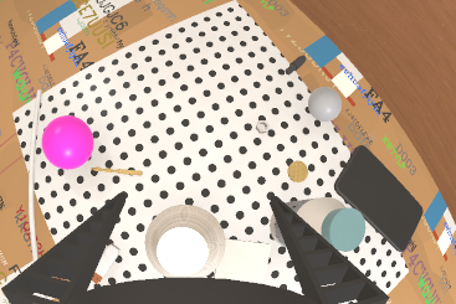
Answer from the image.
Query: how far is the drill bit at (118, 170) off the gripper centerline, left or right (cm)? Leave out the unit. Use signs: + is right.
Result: -8
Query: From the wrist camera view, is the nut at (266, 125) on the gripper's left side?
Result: no
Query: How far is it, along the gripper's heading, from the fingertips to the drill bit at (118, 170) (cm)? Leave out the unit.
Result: 11
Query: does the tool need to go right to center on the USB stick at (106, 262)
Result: no
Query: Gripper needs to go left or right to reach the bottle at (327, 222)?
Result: right
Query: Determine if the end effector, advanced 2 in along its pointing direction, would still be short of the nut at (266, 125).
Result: yes
